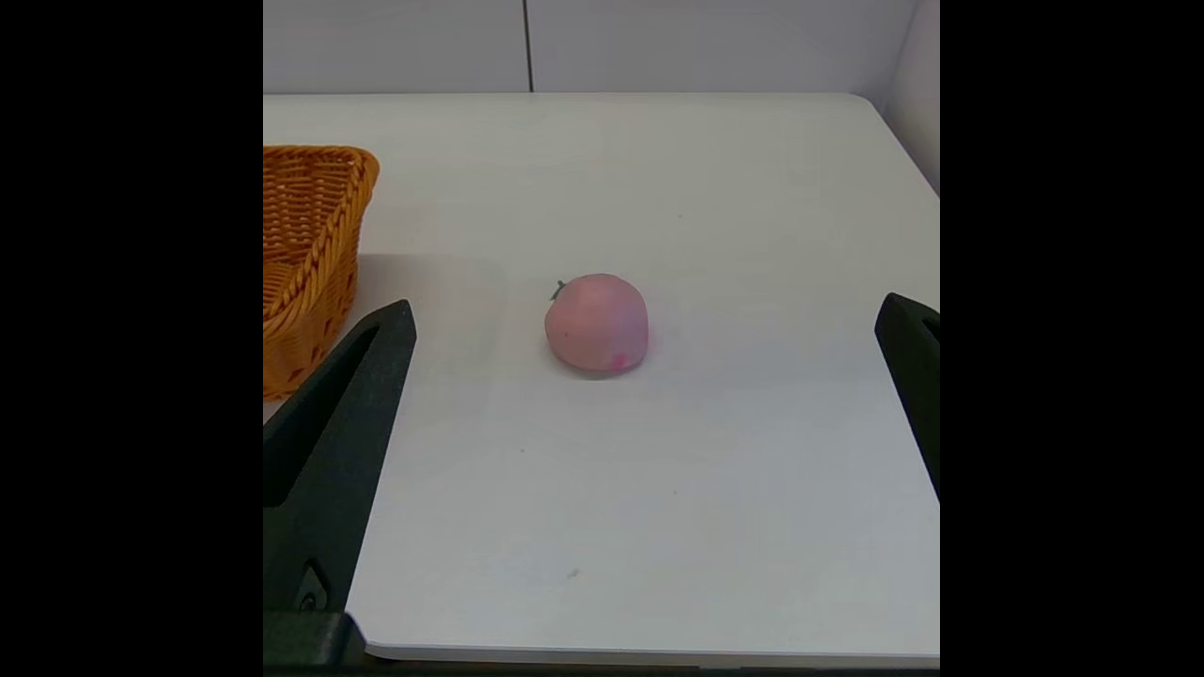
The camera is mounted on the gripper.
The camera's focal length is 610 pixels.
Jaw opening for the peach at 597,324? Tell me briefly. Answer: About 5.9 centimetres across.
